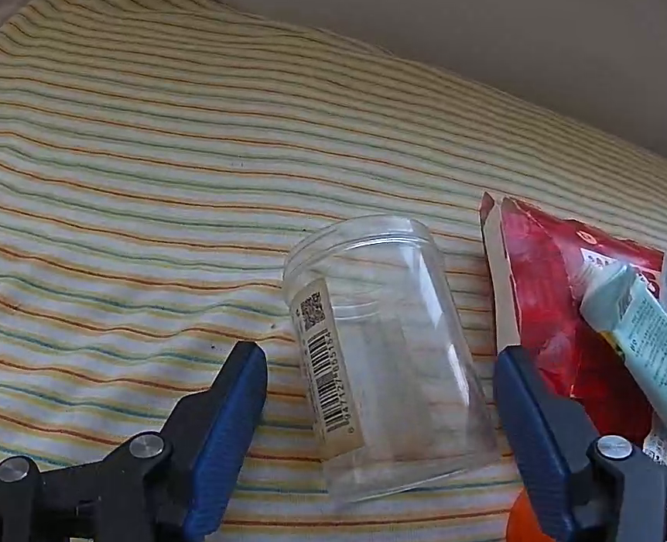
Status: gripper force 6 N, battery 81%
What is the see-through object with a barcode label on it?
A clear plastic container
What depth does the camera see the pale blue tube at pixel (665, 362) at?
Approximately 5.2 in.
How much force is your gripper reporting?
My gripper is reporting a force of 6 N.
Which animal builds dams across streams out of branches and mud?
Beavers build dams across streams using branches and mud.
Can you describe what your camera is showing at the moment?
I'm looking down at a striped cloth with a clear plastic container lying between my two gripper fingers. To the right there is a red packet with a pale blue item on top of it, and something orange shows at the bottom edge. A plain grey surface is visible beyond the cloth.
